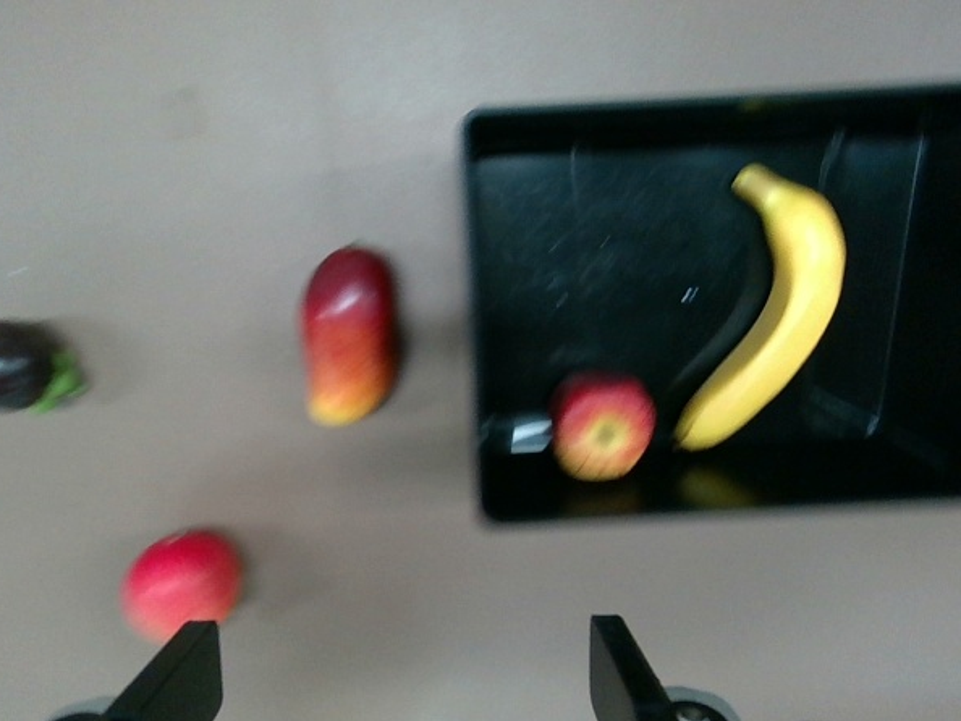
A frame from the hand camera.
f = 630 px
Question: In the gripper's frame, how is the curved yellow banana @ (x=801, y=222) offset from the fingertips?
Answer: Right 0.234 m; up 0.151 m; forward 0.245 m.

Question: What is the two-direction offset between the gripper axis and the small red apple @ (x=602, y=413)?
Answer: Right 0.109 m; up 0.029 m.

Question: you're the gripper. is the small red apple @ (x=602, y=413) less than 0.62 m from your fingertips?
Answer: Yes.

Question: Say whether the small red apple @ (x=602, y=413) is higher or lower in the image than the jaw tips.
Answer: Higher.

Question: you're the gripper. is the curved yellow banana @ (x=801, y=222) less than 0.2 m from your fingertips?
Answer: No.

